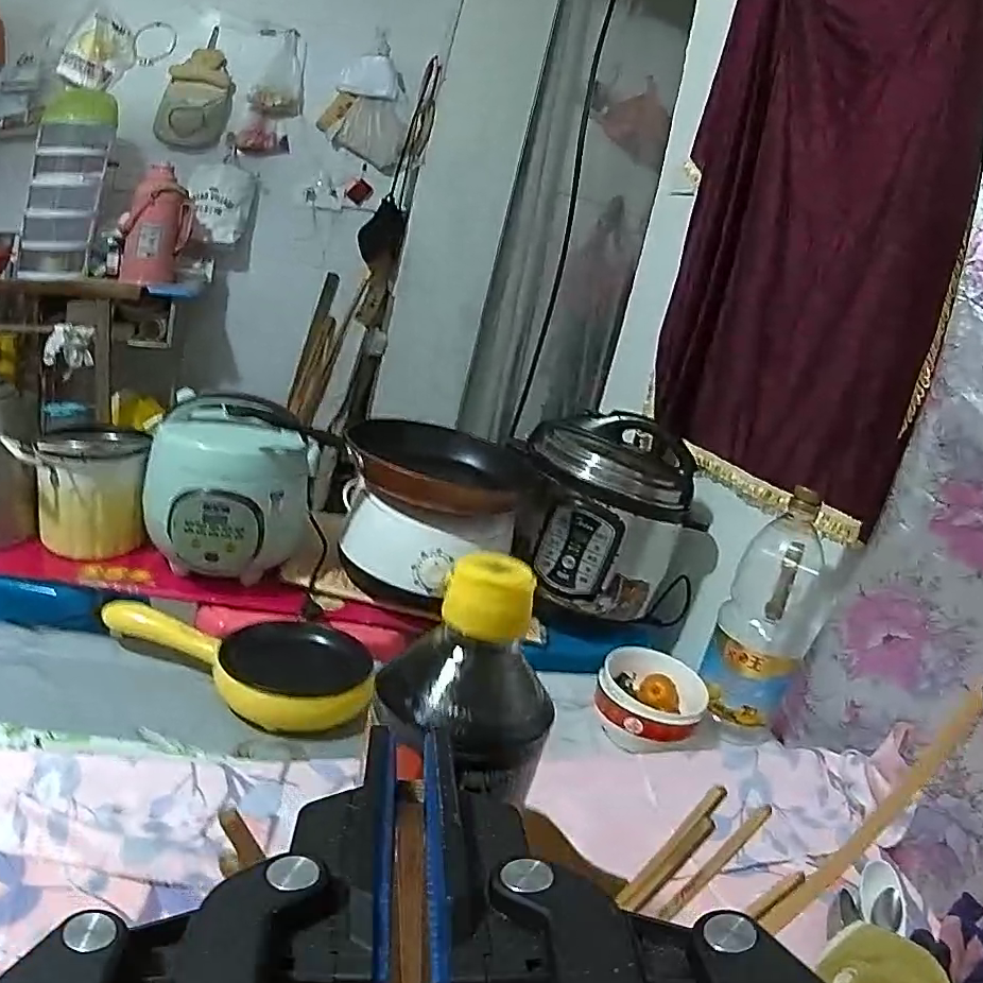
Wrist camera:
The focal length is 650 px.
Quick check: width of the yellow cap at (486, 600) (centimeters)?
roughly 3cm
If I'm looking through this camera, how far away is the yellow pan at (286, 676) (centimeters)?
Around 57cm.
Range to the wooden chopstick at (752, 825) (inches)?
I'd estimate 8in.
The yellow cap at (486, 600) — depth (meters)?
About 0.24m from the camera.
